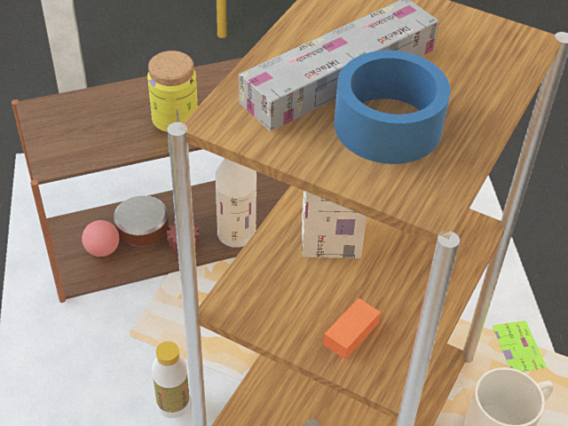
the bottle at (170, 381)–the surface at (427, 109) distance (feet): 2.0
farther object (the card at (519, 346) | the box at (325, 59)): card
distance to the bottle at (170, 381) minus distance to the surface at (351, 130) (feet): 1.4
